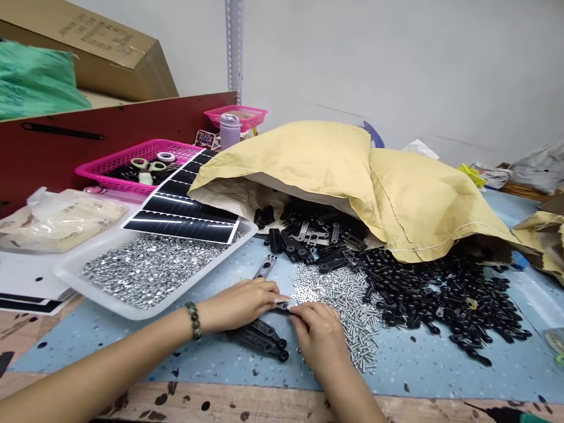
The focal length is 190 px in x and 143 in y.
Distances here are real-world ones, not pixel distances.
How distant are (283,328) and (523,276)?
731 mm

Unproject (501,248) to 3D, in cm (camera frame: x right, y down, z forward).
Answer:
(72.1, 16.2, 51.0)

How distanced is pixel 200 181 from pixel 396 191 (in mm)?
549

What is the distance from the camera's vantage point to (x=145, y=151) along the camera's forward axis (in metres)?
0.57

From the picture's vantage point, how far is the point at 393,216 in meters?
0.50

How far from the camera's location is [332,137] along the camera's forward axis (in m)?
0.55

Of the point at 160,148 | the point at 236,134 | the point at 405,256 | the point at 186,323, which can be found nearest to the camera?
the point at 186,323

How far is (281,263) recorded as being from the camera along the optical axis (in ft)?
1.35

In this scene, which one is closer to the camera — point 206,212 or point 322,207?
point 206,212

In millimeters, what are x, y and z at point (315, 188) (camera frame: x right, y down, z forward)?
(86, -77, 458)

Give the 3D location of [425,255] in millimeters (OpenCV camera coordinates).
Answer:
(336, 138, 390)

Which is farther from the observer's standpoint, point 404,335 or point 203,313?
point 404,335

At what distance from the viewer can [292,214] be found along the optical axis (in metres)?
0.51

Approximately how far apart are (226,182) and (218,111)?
0.57 m

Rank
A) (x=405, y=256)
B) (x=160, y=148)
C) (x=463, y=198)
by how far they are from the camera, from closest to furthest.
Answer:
(x=405, y=256)
(x=463, y=198)
(x=160, y=148)

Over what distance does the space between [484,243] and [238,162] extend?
843 millimetres

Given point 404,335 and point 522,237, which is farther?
point 522,237

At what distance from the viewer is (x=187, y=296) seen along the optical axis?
340mm

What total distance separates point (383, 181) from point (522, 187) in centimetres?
201.9

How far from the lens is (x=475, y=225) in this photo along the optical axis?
1.082 feet

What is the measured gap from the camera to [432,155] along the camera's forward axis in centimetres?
101.0

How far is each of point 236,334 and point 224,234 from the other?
21.7 cm

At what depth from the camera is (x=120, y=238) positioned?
0.36m
